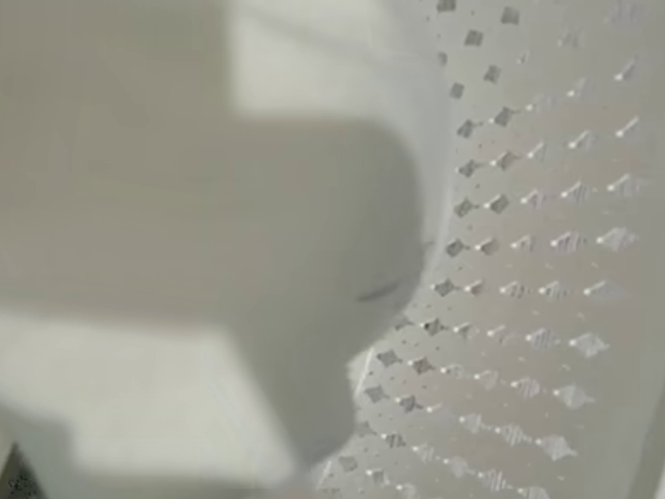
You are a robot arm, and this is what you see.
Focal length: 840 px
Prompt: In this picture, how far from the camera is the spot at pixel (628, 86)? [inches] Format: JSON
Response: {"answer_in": 7.6}

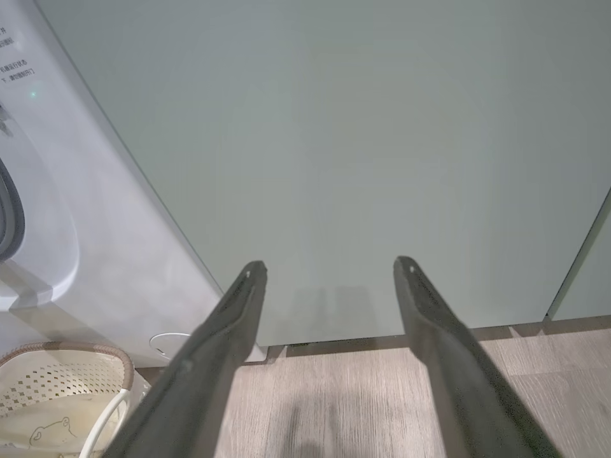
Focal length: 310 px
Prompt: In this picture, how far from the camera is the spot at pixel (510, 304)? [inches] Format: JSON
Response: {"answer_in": 15.4}

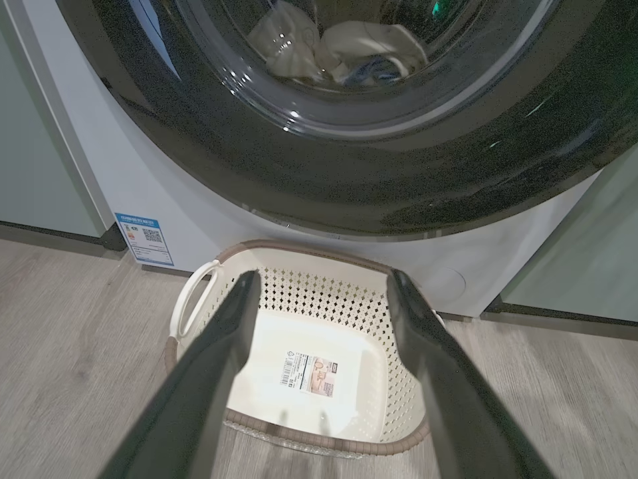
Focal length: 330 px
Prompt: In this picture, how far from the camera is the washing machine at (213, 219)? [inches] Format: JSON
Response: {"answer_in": 18.0}

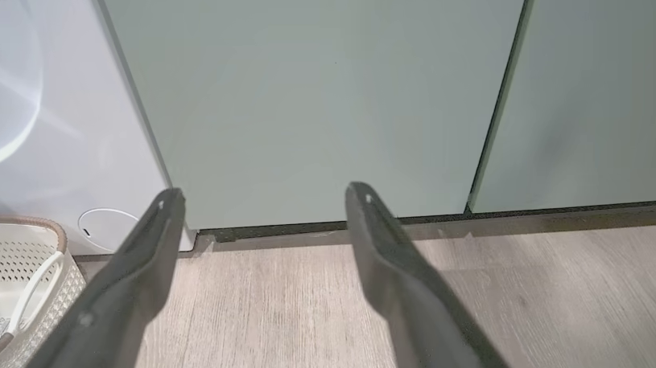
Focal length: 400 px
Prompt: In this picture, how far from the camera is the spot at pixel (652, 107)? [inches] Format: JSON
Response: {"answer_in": 20.4}

